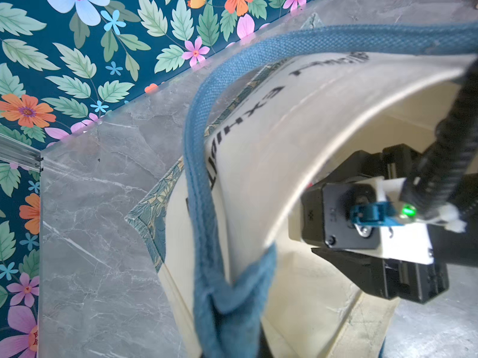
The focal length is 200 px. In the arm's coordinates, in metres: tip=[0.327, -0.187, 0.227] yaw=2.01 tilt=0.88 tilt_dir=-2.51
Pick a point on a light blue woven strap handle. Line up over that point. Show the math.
Light blue woven strap handle: pixel (228, 307)
Where the gripper would land: (274, 276)
Error right in the image ≈ 0.003 m
Error up in the image ≈ -0.001 m
Image right, in the arm's axes = (cos(yaw), sin(yaw)) = (cos(2.01), sin(2.01)) = (-0.425, 0.905)
Image up, in the arm's axes = (-sin(yaw), cos(yaw)) = (-0.905, -0.425)
Move = error right * image right + error up * image up = 0.003 * (-0.425, 0.905) + (-0.001) * (-0.905, -0.425) = (0.000, 0.003) m
Target = tip + move = (0.327, -0.187) + (0.000, 0.003) = (0.327, -0.184) m
Length of the move = sqrt(0.000^2 + 0.003^2) = 0.003 m
Lined up already (within 0.02 m)? 0.003 < 0.02, so yes
